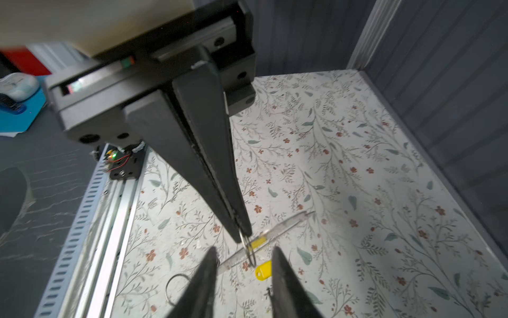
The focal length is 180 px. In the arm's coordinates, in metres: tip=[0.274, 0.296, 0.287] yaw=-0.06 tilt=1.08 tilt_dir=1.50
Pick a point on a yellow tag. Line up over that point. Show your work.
Yellow tag: pixel (263, 269)
Going straight down, the gripper lands at: (240, 280)
Offset right in the image ~ 0.043 m
Offset up in the image ~ 0.015 m
Image right, in the arm's axes = (cos(yaw), sin(yaw)) = (cos(-0.06), sin(-0.06)) = (0.998, -0.060)
Image up, in the arm's axes = (-sin(yaw), cos(yaw)) = (0.060, 0.998)
Move = offset right * image right + offset up * image up = 0.043 * (0.998, -0.060) + 0.015 * (0.060, 0.998) = (0.044, 0.012) m
Goal = tip + move = (0.274, 0.296) + (0.044, 0.012) = (0.318, 0.308) m
Length of the move = sqrt(0.044**2 + 0.012**2) = 0.046 m
Lined up before moving (within 0.02 m)? 0.046 >= 0.02, so no
